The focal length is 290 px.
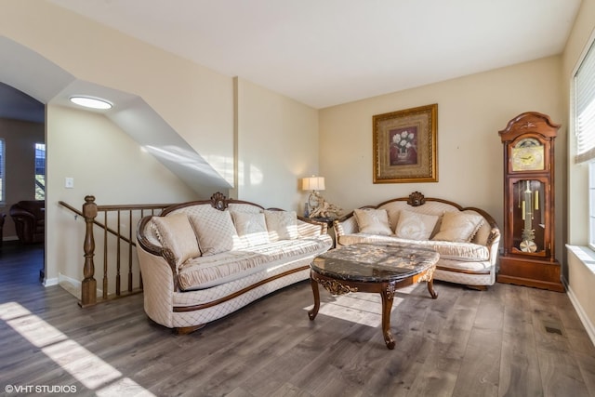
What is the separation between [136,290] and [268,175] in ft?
7.21

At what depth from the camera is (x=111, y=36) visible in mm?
2660

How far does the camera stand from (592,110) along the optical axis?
7.67 feet

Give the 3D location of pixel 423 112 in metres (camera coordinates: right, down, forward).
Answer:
(1.82, -1.23, 4.16)

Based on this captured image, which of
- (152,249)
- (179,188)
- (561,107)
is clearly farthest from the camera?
(179,188)

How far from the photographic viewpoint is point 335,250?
2703mm

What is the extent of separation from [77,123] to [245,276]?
278cm

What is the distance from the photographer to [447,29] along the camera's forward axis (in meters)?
2.70

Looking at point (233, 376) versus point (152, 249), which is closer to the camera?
point (233, 376)

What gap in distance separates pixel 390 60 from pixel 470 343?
2.94 metres

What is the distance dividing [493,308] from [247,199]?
9.66ft

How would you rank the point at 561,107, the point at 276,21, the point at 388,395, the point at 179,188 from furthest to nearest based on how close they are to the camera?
the point at 179,188 → the point at 561,107 → the point at 276,21 → the point at 388,395

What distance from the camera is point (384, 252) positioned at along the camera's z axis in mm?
2629

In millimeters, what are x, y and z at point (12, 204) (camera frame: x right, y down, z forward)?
(-5999, 117, 6078)

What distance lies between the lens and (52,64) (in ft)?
7.78

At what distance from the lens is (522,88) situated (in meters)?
3.48

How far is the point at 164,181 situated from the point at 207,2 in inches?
104

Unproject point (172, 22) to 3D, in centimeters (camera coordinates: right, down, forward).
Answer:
(-111, -157, 257)

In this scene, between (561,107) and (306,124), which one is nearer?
(561,107)

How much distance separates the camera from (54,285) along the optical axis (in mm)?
3156

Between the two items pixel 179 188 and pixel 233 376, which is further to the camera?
pixel 179 188

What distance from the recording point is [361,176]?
189 inches

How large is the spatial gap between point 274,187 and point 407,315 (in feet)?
8.59
